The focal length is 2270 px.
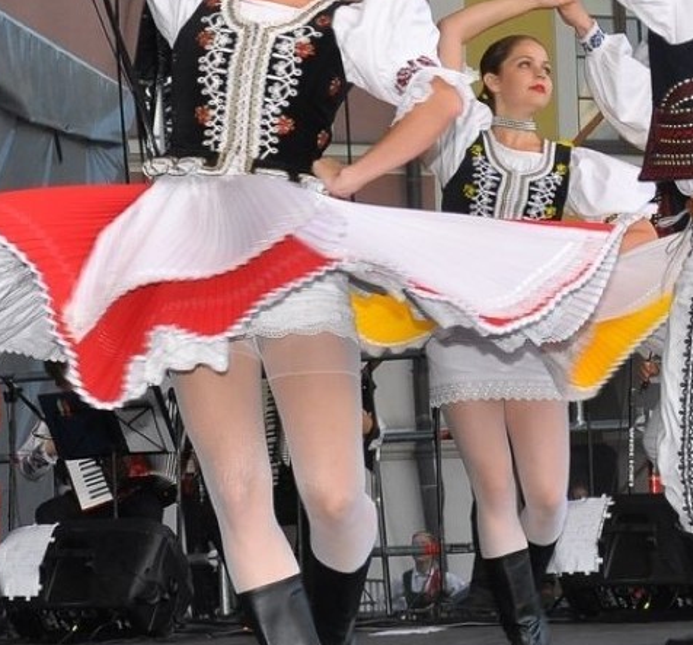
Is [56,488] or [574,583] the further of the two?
[56,488]

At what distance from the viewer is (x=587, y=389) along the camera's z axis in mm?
5550

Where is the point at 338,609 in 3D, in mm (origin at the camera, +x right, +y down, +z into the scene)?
(-15, 552, 4392)

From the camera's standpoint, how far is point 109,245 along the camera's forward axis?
384cm

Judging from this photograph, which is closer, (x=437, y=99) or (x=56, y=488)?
(x=437, y=99)

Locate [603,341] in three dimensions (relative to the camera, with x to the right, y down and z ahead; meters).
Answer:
(0.63, 0.05, 5.51)

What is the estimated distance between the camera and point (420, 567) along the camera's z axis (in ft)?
39.6

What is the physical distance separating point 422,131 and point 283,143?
0.25 meters

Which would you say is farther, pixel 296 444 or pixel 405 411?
pixel 405 411

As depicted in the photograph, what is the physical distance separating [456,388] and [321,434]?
5.52 ft

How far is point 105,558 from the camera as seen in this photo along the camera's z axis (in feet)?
27.9

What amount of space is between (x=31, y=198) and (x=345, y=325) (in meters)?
0.59

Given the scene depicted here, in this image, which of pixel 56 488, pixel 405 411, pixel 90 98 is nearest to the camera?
pixel 56 488

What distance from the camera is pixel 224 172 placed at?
13.4ft

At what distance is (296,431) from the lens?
4.00m

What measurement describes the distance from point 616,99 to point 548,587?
16.9ft

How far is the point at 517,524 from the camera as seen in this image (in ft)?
19.1

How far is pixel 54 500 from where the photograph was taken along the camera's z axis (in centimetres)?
996

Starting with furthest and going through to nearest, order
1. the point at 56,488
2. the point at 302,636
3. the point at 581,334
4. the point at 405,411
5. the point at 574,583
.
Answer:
the point at 405,411, the point at 56,488, the point at 574,583, the point at 581,334, the point at 302,636

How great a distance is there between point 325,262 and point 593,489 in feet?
30.0

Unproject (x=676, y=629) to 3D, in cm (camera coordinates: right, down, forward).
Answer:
(115, 107, 789)

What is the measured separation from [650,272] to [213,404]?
3.98ft

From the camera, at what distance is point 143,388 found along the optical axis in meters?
3.76
